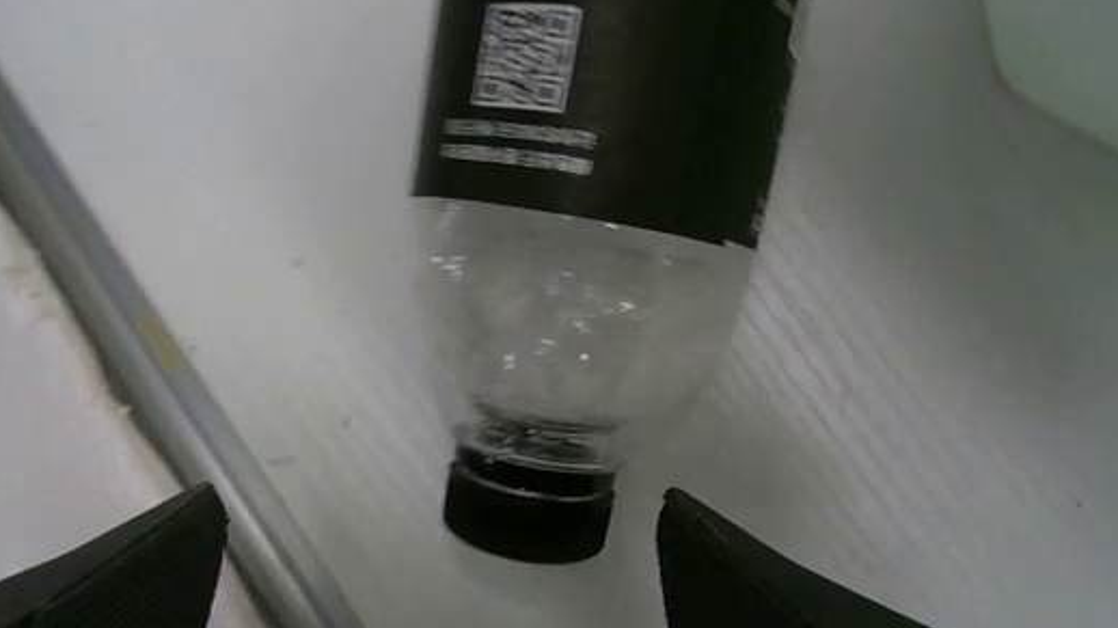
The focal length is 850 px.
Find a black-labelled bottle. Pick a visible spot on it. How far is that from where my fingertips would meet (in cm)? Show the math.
Where the fingertips would meet: at (437, 511), depth ~ 14.9 cm
Black-labelled bottle: at (618, 31), depth ~ 12.1 cm
Forward = object depth - fingertip depth = 12.1 - 14.9 = -2.8 cm
Right of the fingertips ~ 2.7 cm
Down from the fingertips ~ -7.2 cm
Straight-line distance = sqrt(forward**2 + right**2 + down**2) = sqrt((-2.8)**2 + 2.7**2 + (-7.2)**2) = 8.2 cm
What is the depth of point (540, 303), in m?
0.14
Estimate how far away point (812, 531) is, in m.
0.17
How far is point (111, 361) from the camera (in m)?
0.21
